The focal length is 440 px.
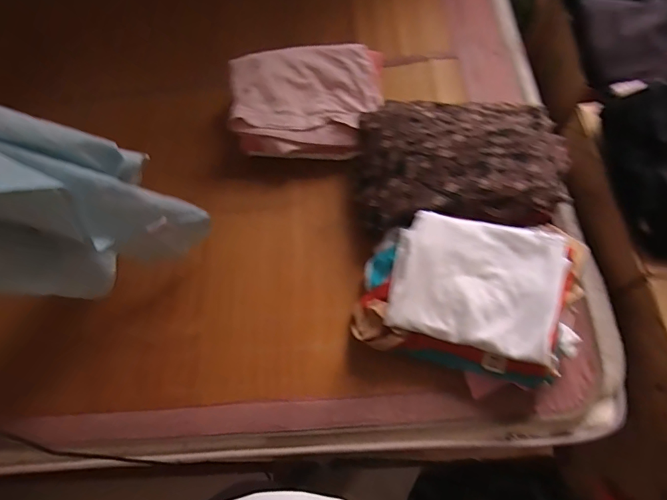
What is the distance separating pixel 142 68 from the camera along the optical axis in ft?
4.90

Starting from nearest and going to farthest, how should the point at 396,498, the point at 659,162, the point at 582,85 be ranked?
the point at 659,162, the point at 582,85, the point at 396,498

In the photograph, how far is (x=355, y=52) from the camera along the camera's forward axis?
0.84 meters

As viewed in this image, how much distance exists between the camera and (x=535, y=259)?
2.043 feet

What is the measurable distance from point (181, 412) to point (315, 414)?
21.1 cm

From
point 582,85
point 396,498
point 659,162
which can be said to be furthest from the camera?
point 396,498

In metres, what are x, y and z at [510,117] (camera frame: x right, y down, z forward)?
(0.291, -0.217, 0.716)

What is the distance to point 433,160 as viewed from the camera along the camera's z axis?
697mm

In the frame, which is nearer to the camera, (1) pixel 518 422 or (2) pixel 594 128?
(1) pixel 518 422

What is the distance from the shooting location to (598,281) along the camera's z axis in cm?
69.8

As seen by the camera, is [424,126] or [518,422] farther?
[424,126]

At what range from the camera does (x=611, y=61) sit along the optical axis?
77.9 centimetres

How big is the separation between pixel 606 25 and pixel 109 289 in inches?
38.50

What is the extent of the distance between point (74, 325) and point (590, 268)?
34.00 inches

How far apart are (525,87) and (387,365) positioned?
610 mm

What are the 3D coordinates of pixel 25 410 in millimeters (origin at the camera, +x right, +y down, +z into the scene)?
(-517, 268, 730)

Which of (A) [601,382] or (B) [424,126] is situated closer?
(A) [601,382]

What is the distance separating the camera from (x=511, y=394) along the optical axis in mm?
643

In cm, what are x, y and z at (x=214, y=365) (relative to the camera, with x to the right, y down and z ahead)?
(-19.2, 18.6, 70.5)

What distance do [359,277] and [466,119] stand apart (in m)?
0.32

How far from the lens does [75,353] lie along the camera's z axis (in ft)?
2.42

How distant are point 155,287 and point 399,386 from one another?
0.44 meters

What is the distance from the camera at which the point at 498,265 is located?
2.082 feet
